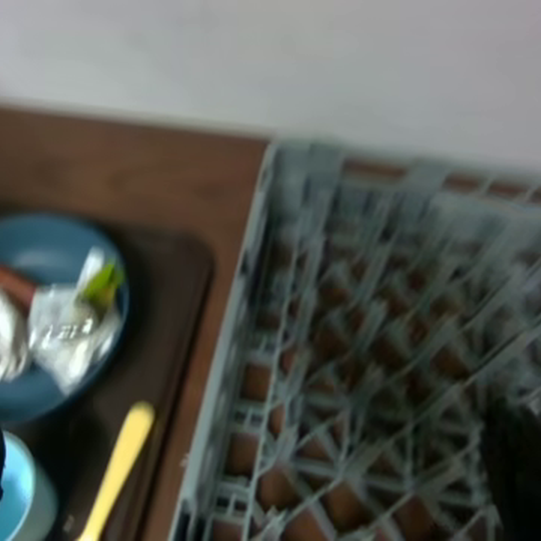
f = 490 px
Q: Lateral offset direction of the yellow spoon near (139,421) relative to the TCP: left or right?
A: left
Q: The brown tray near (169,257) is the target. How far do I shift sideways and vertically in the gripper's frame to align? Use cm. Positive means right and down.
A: (-6.8, 12.8)
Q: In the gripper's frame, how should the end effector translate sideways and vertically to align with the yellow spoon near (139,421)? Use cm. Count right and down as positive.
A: (-7.9, 21.2)
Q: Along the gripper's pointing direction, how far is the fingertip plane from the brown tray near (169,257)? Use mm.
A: 390
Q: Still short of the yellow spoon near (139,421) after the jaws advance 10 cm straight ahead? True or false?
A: True.
